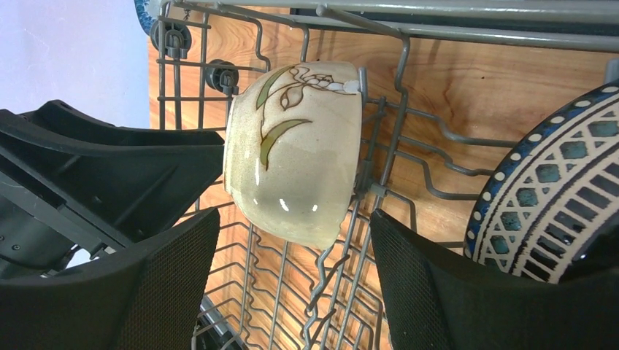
Across, is the bowl at [293, 129] bigger than 3cm? (yes/no) Yes.
what is distance of the bowl at [293, 129] to the camera Around 14.6cm.
